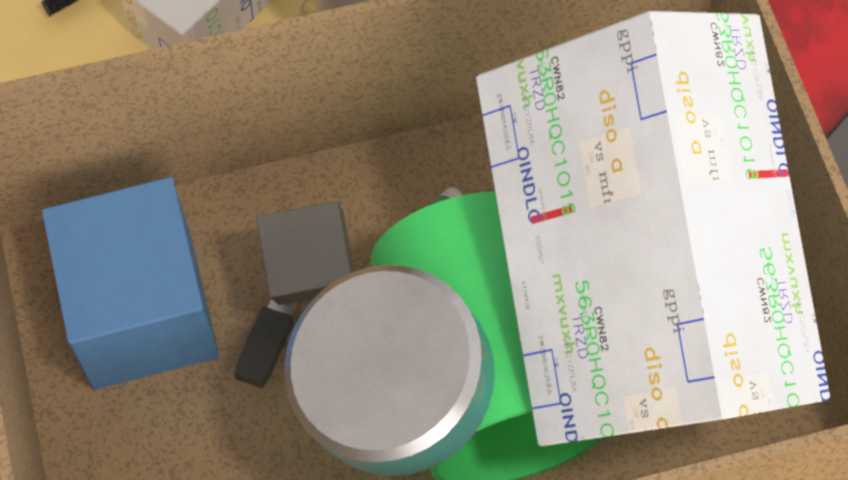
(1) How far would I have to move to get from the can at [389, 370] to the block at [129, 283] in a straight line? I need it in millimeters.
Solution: 157
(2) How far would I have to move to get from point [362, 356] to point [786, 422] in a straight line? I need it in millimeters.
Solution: 234
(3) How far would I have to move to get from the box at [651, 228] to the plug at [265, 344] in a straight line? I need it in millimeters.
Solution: 251
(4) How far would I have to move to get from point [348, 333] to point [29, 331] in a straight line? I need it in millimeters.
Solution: 212
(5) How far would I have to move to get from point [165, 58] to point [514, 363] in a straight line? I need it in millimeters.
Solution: 215
